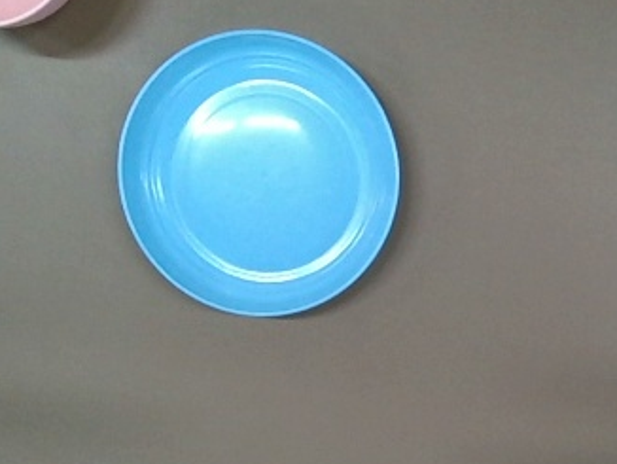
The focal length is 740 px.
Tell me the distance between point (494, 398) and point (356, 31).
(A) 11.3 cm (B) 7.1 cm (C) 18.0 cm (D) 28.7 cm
(D) 28.7 cm
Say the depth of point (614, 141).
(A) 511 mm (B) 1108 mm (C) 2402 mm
(A) 511 mm
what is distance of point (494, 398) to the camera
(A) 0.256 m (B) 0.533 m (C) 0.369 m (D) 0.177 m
(B) 0.533 m
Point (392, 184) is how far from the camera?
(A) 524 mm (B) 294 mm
(A) 524 mm
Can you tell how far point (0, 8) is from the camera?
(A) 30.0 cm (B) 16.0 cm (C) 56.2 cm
(C) 56.2 cm
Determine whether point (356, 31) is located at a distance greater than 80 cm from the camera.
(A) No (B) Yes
(A) No
